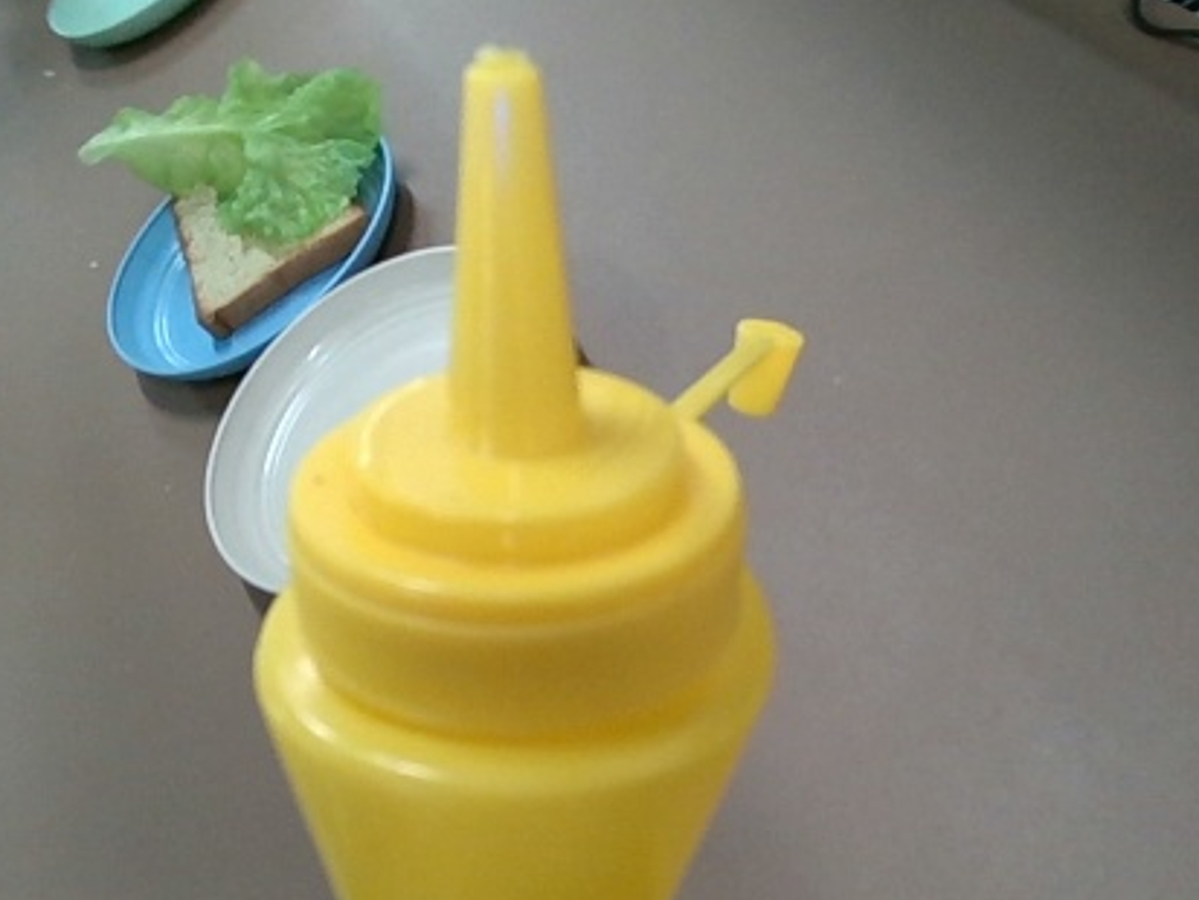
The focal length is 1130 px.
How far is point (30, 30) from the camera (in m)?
1.020
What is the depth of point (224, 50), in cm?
83.9
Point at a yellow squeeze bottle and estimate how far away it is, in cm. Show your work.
Location: (515, 727)
Edge pixels: (291, 572), (742, 748)
Span in pixels = √((742 - 291)² + (748 - 572)²) = 484 px
Real span ≈ 3.9 cm
Distance from the camera = focal length · real span / span in pixels = 1130 · 3.9 / 484 = 9.1 cm
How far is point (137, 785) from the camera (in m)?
0.503
